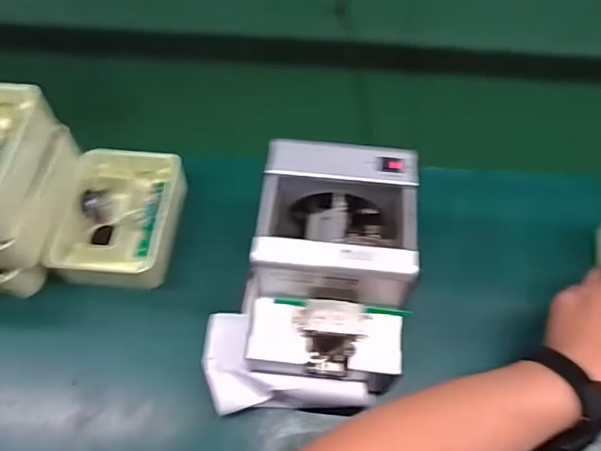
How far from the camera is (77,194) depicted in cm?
51.2

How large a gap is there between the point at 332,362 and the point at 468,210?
9.52 inches

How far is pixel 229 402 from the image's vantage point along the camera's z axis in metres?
0.422

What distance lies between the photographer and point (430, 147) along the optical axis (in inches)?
28.23

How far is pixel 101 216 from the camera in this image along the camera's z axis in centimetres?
52.9

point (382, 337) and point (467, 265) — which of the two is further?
point (467, 265)

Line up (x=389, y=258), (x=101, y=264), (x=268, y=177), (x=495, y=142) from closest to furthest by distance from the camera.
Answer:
(x=389, y=258)
(x=268, y=177)
(x=101, y=264)
(x=495, y=142)

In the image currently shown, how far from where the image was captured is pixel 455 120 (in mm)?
703

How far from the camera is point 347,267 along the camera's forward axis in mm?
364

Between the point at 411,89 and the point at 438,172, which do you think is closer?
the point at 438,172

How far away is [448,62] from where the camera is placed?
0.708 meters

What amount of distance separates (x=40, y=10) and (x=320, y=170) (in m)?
0.691

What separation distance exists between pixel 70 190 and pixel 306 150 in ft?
0.852

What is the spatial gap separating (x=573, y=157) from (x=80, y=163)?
0.595 meters

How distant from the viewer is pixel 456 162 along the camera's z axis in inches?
27.80

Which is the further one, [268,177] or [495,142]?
[495,142]

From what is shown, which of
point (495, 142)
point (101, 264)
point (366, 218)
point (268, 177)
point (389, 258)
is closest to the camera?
point (389, 258)

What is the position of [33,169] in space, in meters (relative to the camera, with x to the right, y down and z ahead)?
(-0.251, -0.053, 0.457)

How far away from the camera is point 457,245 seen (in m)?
0.532

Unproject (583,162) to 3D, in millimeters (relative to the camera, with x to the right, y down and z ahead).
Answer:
(359, -79, 615)

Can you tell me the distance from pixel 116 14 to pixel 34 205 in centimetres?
59.1

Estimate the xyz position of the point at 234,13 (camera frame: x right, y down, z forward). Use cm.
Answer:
(-13.8, -44.6, 101.9)

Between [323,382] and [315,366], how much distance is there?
4.3 cm
